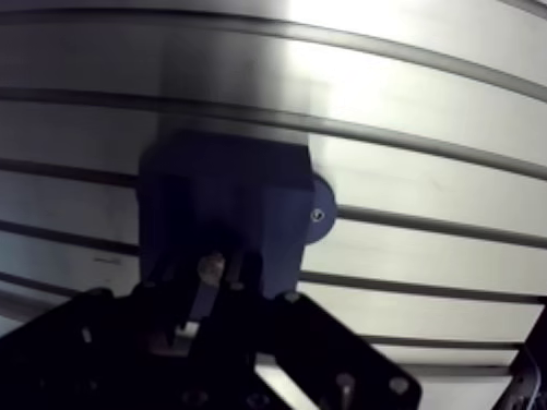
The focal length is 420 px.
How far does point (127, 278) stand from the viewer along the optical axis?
280 mm

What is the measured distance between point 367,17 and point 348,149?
7.5cm

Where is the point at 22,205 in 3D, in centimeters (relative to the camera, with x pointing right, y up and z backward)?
(-17.8, 0.1, -25.7)

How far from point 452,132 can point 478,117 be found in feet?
0.06

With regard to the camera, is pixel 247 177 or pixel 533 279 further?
pixel 533 279

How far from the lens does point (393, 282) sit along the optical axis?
279 mm

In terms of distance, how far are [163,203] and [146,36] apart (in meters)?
0.10

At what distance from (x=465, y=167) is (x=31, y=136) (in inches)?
10.78

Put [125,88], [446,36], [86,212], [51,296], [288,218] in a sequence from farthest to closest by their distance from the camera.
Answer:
[51,296] > [86,212] > [125,88] > [446,36] > [288,218]

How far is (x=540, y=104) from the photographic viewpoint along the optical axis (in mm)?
213

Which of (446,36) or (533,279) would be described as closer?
(446,36)

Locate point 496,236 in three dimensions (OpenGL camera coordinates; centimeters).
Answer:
(15.3, -2.1, -25.9)

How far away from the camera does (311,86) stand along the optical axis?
0.22 m

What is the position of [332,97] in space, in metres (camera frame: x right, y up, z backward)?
(0.032, 0.059, -0.221)

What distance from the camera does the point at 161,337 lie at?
0.429 feet

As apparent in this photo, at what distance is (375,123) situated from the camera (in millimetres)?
226

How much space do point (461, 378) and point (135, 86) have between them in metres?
0.32

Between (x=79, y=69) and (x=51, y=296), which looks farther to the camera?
(x=51, y=296)

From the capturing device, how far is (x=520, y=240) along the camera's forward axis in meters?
0.26

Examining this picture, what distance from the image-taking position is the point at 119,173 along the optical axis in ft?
0.83

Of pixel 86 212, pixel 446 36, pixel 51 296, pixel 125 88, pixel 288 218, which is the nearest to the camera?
pixel 288 218

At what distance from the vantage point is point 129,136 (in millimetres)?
235
